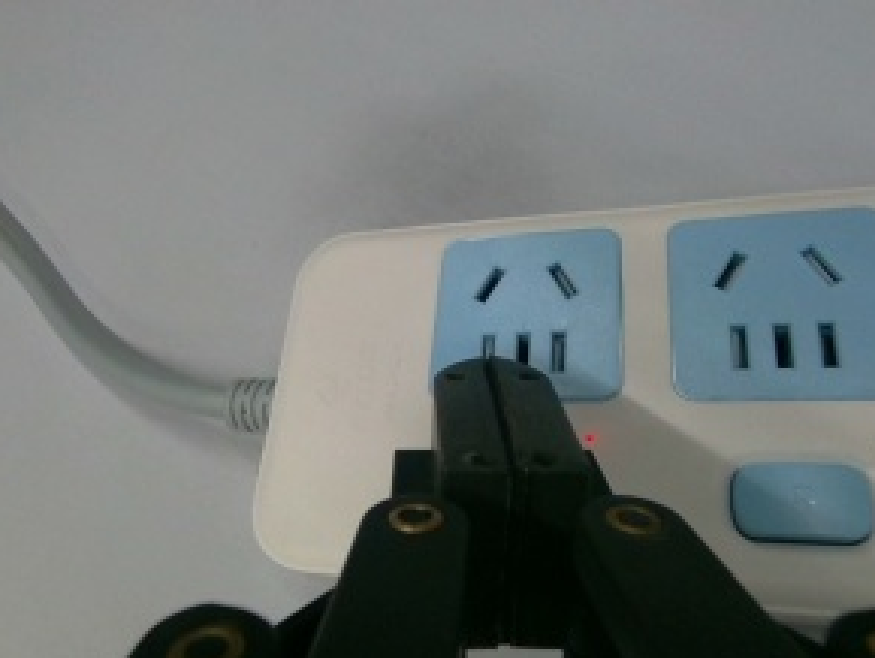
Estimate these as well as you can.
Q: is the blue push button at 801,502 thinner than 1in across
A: yes
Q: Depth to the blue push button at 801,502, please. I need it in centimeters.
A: roughly 9.4cm
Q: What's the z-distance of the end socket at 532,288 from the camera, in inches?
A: roughly 4.8in
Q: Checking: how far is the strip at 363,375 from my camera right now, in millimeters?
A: roughly 125mm
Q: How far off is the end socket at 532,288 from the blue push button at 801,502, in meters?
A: roughly 0.055m
